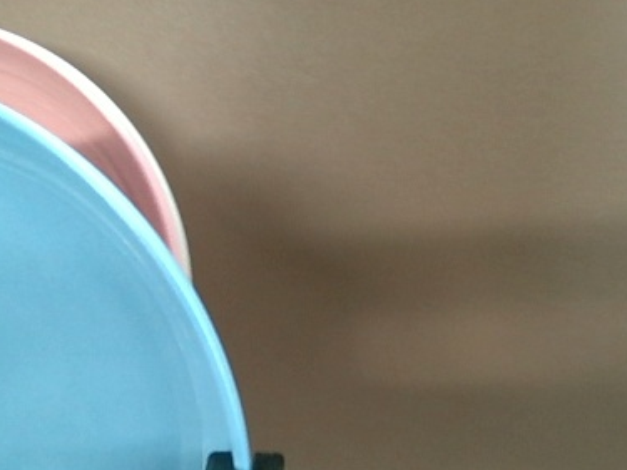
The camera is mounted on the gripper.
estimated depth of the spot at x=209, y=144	0.259 meters
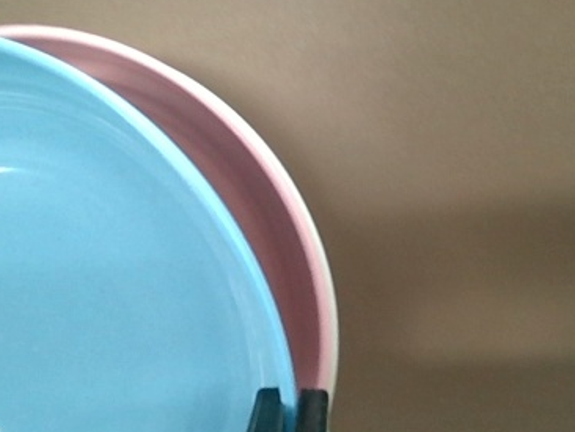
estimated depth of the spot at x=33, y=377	0.182 meters
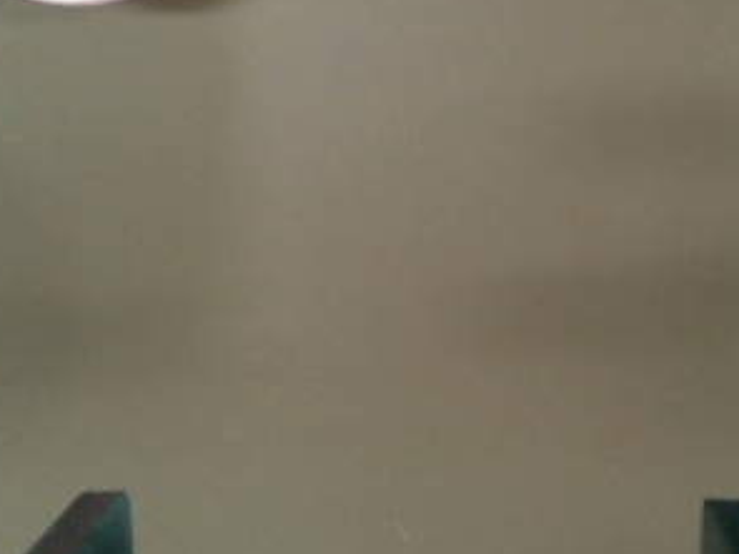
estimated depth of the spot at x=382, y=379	0.467 meters
